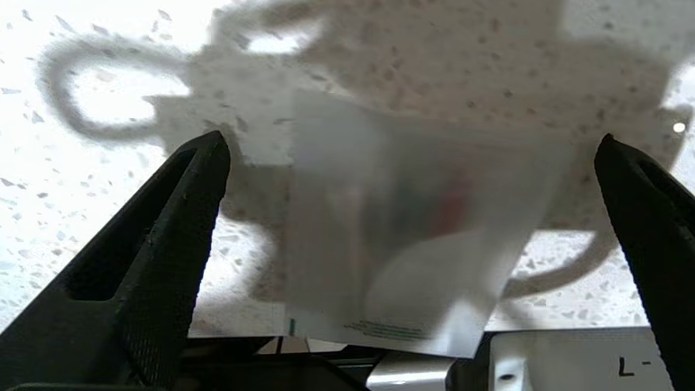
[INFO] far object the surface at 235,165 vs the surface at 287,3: the surface at 235,165
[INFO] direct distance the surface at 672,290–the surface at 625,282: 69 mm
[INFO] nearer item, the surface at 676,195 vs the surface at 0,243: the surface at 676,195
